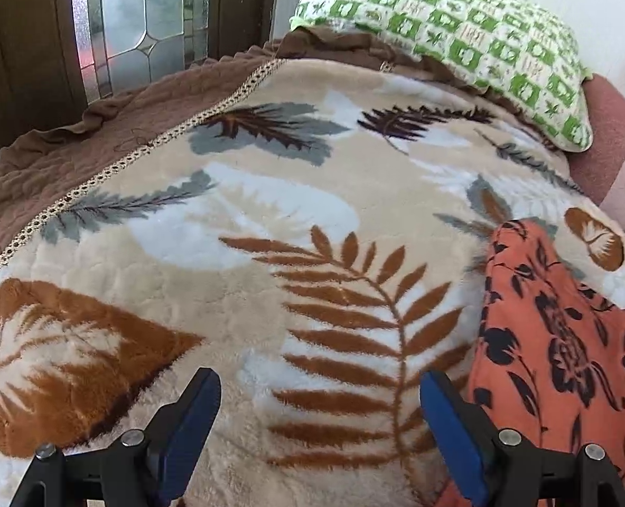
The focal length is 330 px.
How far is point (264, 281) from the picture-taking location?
0.181m

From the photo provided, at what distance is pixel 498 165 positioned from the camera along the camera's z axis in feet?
1.077

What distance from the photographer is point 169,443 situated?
6.5 centimetres

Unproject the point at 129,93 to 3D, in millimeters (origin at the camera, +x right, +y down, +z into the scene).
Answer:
(-210, -191, 299)

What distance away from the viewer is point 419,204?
0.820 feet

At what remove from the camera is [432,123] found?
0.347 m

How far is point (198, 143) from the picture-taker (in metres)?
0.263

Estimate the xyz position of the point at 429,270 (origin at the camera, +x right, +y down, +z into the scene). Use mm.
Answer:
(77, 11, 205)

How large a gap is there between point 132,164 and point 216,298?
0.152m

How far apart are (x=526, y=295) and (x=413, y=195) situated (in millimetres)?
123

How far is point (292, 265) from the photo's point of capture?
19.1cm

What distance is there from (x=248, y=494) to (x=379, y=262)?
0.498 feet

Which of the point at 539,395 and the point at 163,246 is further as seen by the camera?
the point at 163,246

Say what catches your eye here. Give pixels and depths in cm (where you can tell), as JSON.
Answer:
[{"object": "leaf-patterned blanket", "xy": [225, 262], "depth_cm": 18.5}, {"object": "pink bolster", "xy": [610, 136]}]

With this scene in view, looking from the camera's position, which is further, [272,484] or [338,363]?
[338,363]

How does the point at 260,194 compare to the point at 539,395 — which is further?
the point at 260,194

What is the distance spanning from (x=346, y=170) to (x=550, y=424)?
0.776ft

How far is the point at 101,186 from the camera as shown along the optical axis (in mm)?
210
